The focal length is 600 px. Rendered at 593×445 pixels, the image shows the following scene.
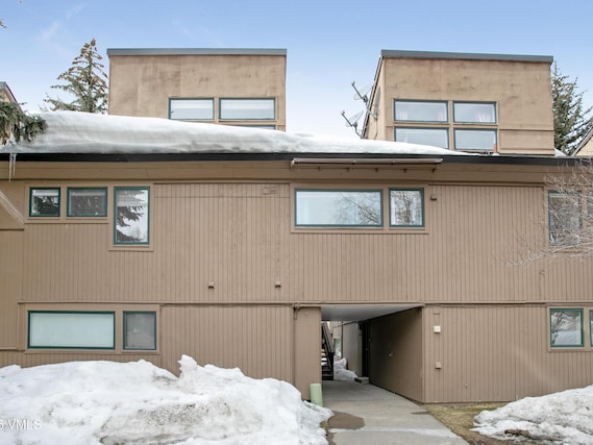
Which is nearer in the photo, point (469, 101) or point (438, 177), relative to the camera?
point (438, 177)

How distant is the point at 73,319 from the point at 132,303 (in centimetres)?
118

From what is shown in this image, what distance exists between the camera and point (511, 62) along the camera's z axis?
604 inches

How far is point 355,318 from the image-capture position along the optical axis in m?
15.8

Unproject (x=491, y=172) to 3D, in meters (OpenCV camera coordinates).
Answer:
(3.80, -0.97, 11.70)

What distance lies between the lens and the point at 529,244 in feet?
38.5

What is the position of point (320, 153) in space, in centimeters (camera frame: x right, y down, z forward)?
(44, -127, 1111)

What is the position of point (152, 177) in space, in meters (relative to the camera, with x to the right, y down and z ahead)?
(-2.76, -0.86, 11.54)

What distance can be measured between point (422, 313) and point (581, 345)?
10.6ft

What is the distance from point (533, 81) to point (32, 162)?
11946 mm

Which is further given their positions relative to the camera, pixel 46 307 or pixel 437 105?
pixel 437 105

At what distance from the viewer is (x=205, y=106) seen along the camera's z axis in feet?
49.8

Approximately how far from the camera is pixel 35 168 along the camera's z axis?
37.1ft

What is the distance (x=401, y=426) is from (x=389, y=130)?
7500 mm

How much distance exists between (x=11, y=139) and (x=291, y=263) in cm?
579

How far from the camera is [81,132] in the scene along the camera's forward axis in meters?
11.4

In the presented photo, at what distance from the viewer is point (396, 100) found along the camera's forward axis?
15060 millimetres

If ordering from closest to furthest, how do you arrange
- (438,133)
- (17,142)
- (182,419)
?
(182,419), (17,142), (438,133)

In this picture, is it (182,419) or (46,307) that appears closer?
(182,419)

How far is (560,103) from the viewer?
31659 millimetres

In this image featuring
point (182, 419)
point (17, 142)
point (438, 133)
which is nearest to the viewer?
point (182, 419)

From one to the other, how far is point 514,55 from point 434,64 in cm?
209

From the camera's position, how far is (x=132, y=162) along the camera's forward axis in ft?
36.5
